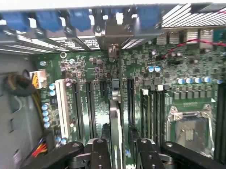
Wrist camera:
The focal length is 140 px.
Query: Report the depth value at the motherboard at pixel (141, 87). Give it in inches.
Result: Roughly 8.6 in.
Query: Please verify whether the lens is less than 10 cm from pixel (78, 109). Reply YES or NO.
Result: NO.
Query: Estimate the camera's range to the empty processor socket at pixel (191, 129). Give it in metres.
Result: Roughly 0.230 m.
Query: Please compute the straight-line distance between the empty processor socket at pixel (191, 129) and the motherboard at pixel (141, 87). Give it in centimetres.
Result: Roughly 10.9 cm.
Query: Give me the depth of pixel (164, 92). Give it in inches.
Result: Roughly 8.3 in.
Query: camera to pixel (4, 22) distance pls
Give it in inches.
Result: Roughly 3.5 in.
